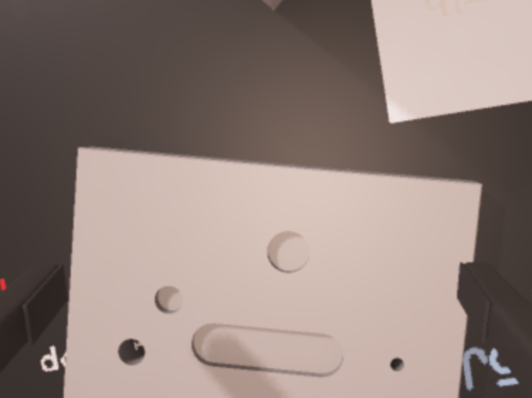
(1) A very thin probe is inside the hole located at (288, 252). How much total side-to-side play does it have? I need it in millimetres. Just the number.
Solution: 14
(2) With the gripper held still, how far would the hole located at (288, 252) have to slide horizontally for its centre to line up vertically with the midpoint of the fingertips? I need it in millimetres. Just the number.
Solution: 5
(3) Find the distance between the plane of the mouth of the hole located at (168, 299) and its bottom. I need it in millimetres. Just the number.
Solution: 4
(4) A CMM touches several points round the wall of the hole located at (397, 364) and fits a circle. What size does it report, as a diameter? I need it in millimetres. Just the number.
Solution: 5
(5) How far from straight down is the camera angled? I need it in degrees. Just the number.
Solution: 10
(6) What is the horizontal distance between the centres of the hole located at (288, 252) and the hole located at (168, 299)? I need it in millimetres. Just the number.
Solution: 44
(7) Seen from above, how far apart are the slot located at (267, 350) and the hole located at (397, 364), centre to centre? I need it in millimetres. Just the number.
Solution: 44
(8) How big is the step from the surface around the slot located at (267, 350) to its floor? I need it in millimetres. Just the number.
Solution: 3
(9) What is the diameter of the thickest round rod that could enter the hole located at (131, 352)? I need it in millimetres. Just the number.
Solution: 9
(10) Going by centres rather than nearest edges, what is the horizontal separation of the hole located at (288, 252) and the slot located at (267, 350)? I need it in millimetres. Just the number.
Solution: 35
